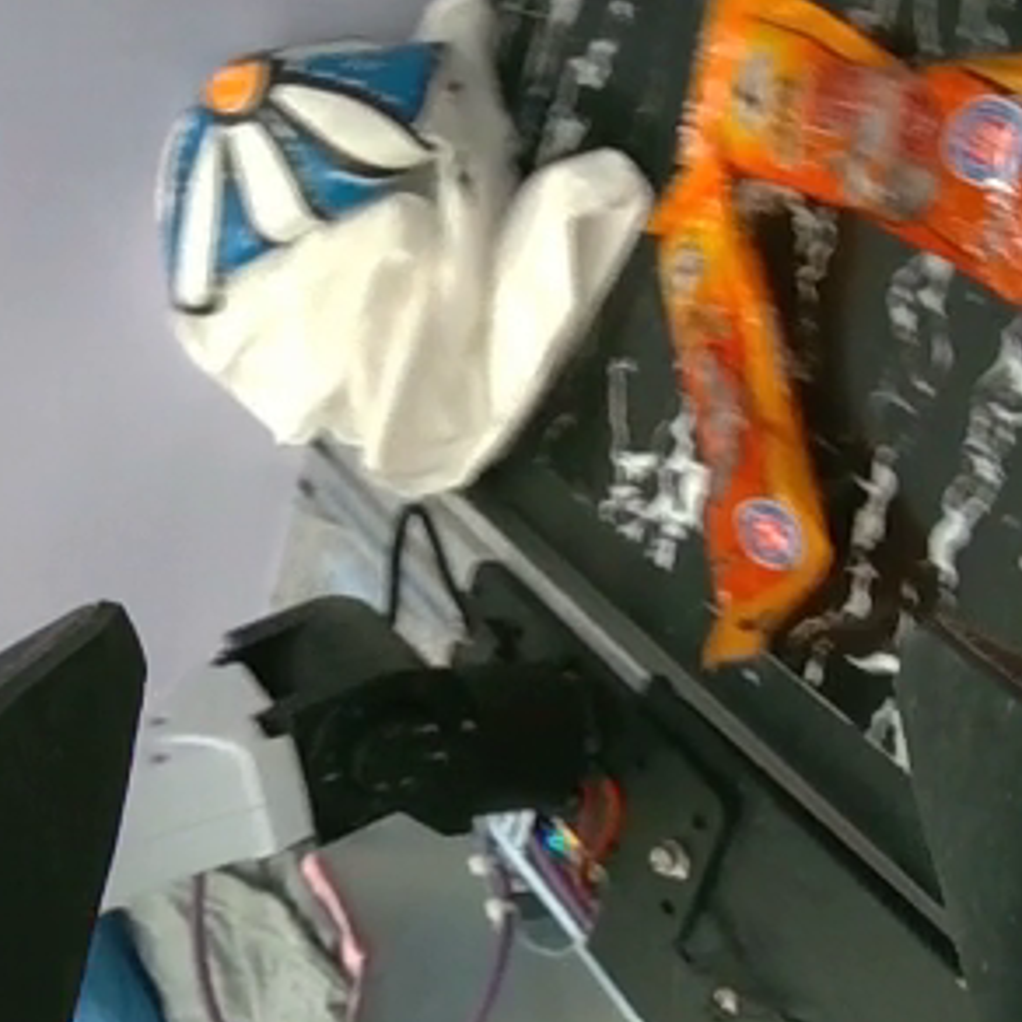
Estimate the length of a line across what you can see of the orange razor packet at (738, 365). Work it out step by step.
Actual span ≈ 16.9 cm
Edges: (714, 163), (772, 636)
Span in the image = √((772 - 714)² + (636 - 163)²) = 477 px
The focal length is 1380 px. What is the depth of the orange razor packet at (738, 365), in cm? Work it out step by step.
Distance from the camera = focal length · actual span / span in the image = 1380 · 16.9 / 477 = 48.9 cm
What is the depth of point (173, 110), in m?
0.698
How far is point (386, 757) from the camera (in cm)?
49.2
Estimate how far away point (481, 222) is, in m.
0.602
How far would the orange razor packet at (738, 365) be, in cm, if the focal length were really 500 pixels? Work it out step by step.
Distance from the camera = focal length · actual span / span in the image = 500 · 16.9 / 477 = 17.7 cm
